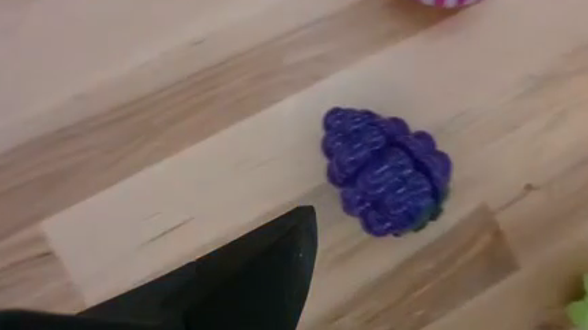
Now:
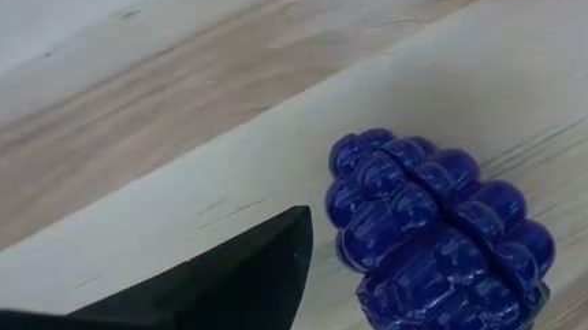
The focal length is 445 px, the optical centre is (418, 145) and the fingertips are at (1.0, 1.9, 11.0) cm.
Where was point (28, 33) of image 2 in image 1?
[133, 51]
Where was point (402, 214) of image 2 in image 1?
[368, 143]
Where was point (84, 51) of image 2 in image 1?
[167, 63]
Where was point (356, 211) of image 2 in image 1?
[341, 145]
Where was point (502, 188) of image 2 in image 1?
[423, 131]
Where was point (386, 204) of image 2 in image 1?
[358, 139]
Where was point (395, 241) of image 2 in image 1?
[364, 158]
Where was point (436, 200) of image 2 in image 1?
[386, 134]
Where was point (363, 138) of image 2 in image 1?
[343, 109]
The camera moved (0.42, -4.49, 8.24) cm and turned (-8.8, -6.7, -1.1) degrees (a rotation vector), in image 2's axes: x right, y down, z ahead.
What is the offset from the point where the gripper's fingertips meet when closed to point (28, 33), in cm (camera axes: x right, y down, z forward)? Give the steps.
Match in image 1: (133, 51)
Lens distortion: small
Corrected for the turn = (133, 51) rotated by (8.8, 6.7, 1.1) degrees = (193, -20)
Disparity in x = 193 - 28 = 165 px
Pixels from centre = 193 - 418 = -225 px
Depth = (focal length * move right - pixels from centre * move ahead) / disparity = (445 * 0.42 - (-225) * 8.24) / 165 = (186.9 - (-1854)) / 165 = 2040.9 / 165 = 12.4 cm
Right of the camera ~ -11.0 cm
Down from the camera ~ -3.2 cm
From the fingertips = (right, down, depth) - fingertips = (-11.0, -3.2, 12.4) - (1.0, 1.9, 11.0) = (-12.0, -5.1, 1.4) cm
Between the fingers? no
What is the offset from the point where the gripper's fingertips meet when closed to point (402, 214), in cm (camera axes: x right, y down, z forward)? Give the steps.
Match in image 1: (368, 143)
Lens distortion: small
Corrected for the turn = (368, 143) rotated by (8.8, 6.7, 1.1) degrees = (421, 74)
Disparity in y = 74 - 214 = -140 px
Pixels from centre = 74 - 145 = -71 px
Depth = (focal length * move down - pixels from centre * move ahead) / disparity = (445 * (-4.49) - (-71) * 8.24) / (-140) = (-1998.05 - (-585.04)) / (-140) = -1413.01 / (-140) = 10.1 cm
Right of the camera = (x - centre x) * depth / focal length = (402 - 418) * 10.1 / 445 = -0.4 cm
Down from the camera = (y - centre y) * depth / focal length = (214 - 145) * 10.1 / 445 = 1.6 cm
From the fingertips = (right, down, depth) - fingertips = (-0.4, 1.6, 10.1) - (1.0, 1.9, 11.0) = (-1.4, -0.3, -0.9) cm
Between the fingers? yes
